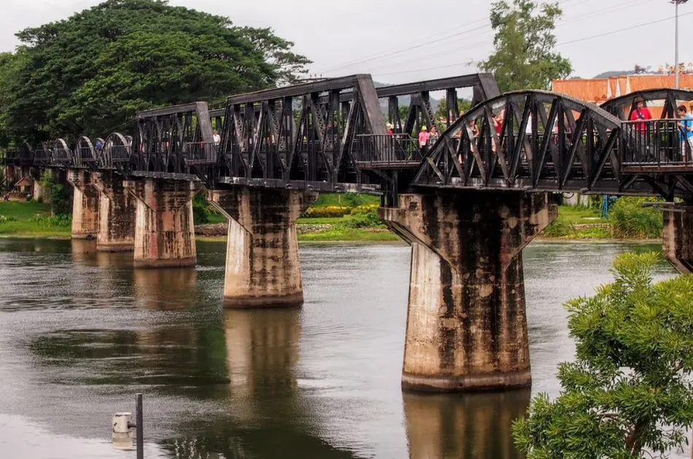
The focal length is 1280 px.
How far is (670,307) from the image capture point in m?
23.4

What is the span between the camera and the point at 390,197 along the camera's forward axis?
40594mm

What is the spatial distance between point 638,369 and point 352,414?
51.1 ft

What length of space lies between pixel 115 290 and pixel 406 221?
3559 centimetres

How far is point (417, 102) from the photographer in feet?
145

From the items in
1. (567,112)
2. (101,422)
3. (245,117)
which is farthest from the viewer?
(245,117)

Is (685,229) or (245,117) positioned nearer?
(685,229)

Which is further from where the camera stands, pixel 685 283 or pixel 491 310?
pixel 491 310

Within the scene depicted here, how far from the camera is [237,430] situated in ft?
121

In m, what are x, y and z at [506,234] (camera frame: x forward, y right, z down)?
(39.91, 4.98, 0.17)

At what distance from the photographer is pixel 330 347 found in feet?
165

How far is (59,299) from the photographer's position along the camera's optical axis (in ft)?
221

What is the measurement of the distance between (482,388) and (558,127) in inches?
432

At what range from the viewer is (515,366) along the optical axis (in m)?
40.3

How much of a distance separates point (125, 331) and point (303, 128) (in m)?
13.3

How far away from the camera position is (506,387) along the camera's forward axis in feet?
132

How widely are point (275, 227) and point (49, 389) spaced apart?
64.1ft

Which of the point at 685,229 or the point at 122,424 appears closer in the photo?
the point at 122,424

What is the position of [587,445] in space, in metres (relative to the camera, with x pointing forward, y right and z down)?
(23.59, 4.44, 3.98)

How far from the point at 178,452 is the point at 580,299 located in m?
14.2

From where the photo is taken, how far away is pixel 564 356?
4572 centimetres

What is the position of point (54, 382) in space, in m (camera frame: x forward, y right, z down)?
(44.41, -10.12, 5.29)

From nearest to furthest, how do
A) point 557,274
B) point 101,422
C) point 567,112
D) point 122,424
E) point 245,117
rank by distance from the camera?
point 122,424 < point 567,112 < point 101,422 < point 245,117 < point 557,274
